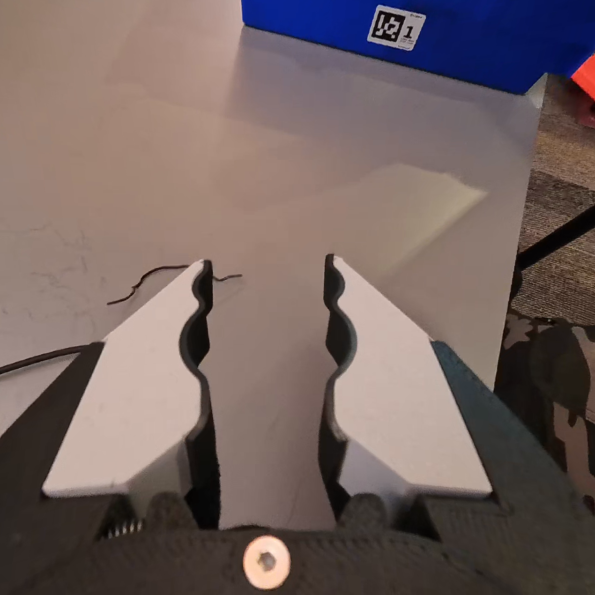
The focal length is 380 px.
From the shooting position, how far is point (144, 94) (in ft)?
0.99

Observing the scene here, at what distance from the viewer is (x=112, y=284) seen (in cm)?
24.0

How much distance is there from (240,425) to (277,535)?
0.18 meters

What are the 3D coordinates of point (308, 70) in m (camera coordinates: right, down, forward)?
(0.007, -0.201, 0.338)

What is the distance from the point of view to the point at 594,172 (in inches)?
52.84

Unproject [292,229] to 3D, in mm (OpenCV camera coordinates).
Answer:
(-6, -50, 276)

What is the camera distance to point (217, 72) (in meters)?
0.32

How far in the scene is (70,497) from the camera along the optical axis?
0.06 meters

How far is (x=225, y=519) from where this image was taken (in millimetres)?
203

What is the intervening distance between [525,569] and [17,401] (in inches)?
9.77

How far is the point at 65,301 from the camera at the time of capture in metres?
0.23

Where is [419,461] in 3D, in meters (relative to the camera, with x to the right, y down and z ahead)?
(0.020, 0.028, 0.067)

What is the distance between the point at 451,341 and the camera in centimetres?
26.3

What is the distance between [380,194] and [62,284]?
0.778ft

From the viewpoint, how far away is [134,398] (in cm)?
7.5
